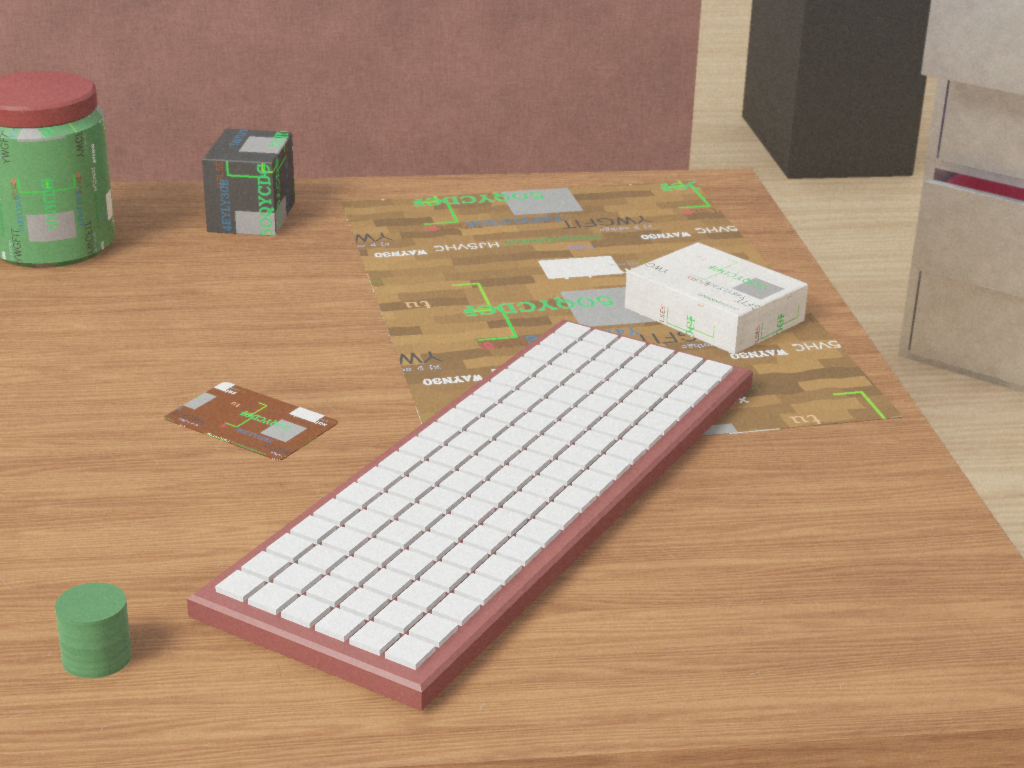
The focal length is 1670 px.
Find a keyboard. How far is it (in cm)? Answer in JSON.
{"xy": [471, 512], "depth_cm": 83.9}
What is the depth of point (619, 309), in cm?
109.5
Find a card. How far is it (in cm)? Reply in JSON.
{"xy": [251, 421], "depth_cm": 95.1}
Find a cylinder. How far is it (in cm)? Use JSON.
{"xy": [93, 630], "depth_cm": 73.1}
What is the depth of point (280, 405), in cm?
96.9
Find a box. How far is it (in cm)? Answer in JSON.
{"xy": [716, 297], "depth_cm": 105.0}
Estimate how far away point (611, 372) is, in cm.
97.9
